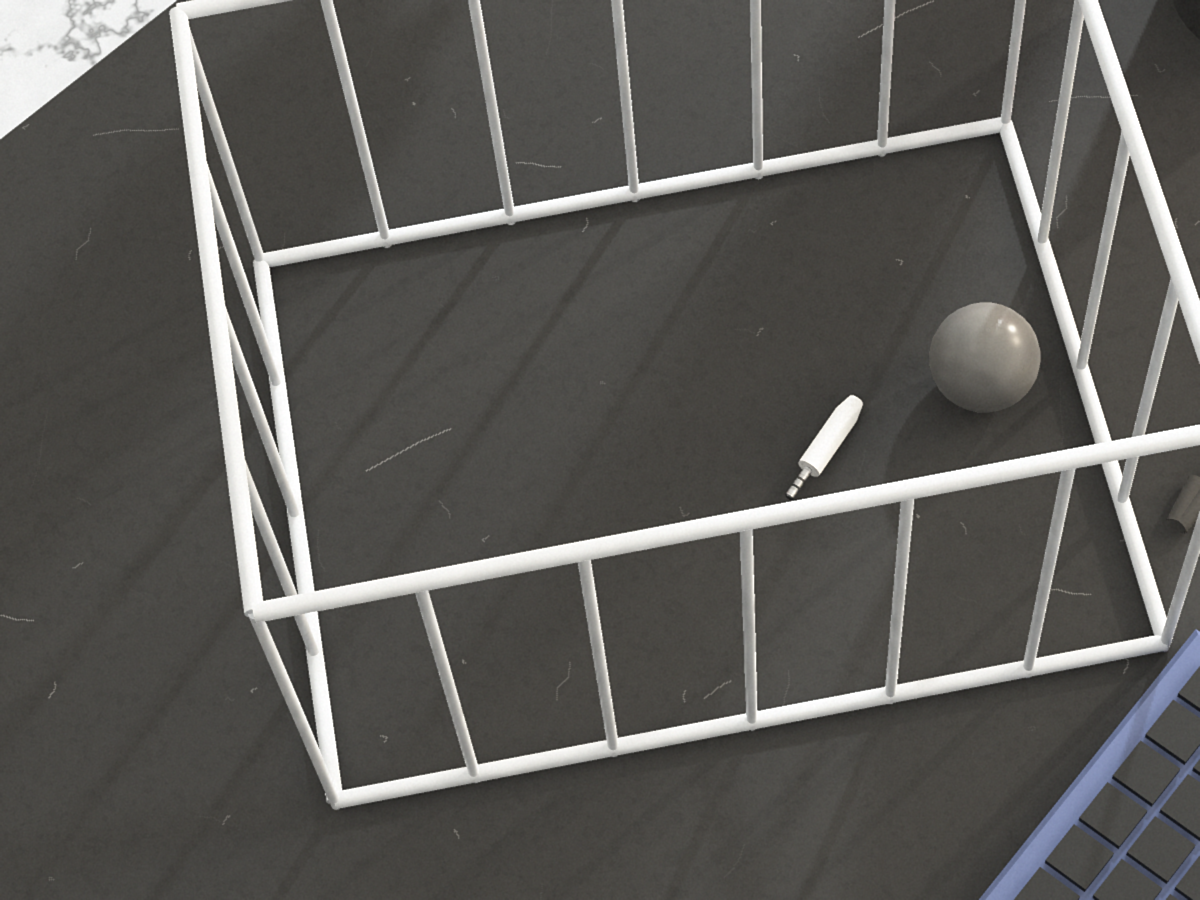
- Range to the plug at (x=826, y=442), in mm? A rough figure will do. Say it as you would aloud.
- nine hundred fifty millimetres
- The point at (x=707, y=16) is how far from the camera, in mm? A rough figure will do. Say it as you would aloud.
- one thousand fifty-four millimetres
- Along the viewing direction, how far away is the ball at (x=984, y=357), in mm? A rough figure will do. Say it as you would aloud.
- nine hundred thirty millimetres
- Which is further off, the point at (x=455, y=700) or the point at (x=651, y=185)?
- the point at (x=651, y=185)
